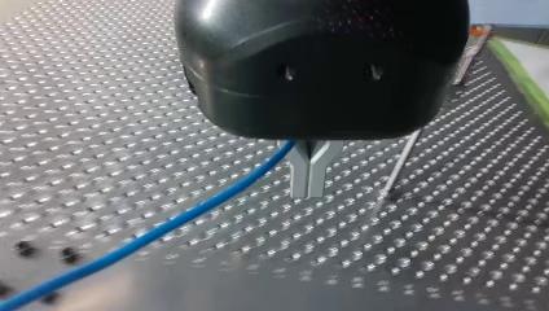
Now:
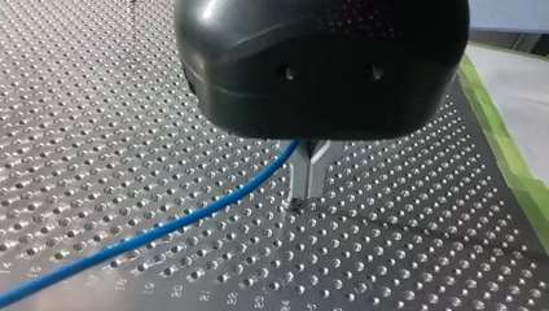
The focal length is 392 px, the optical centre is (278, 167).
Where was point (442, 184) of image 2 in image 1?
[521, 174]
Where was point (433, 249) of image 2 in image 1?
[529, 234]
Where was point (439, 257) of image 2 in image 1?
[537, 241]
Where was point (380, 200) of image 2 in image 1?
[469, 189]
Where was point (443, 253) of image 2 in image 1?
[540, 238]
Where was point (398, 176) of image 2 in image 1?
[479, 167]
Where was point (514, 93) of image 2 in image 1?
out of view
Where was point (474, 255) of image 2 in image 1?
out of view
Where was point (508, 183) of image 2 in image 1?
out of view
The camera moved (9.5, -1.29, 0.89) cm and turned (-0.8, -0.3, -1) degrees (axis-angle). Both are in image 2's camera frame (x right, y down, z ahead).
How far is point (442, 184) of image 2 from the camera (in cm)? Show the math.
In image 1: (521, 174)
Lens distortion: small
Corrected for the turn = (521, 174) rotated by (0.8, 0.3, 1) degrees = (524, 173)
Shift in x = 524 - 442 = 82 px
Pixels from centre = 524 - 278 = 246 px
Depth = (focal length × move right - pixels from centre × move ahead) / shift = (392 × 9.5 - 246 × 0.89) / 82 = (3724 - 218.94) / 82 = 3505.06 / 82 = 42.7 cm
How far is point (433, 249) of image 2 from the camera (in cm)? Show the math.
In image 1: (529, 234)
Lens distortion: small
Corrected for the turn = (529, 234) rotated by (0.8, 0.3, 1) degrees = (530, 233)
Shift in x = 530 - 433 = 97 px
Pixels from centre = 530 - 278 = 252 px
Depth = (focal length × move right - pixels from centre × move ahead) / shift = (392 × 9.5 - 252 × 0.89) / 97 = (3724 - 224.28) / 97 = 3499.72 / 97 = 36.1 cm
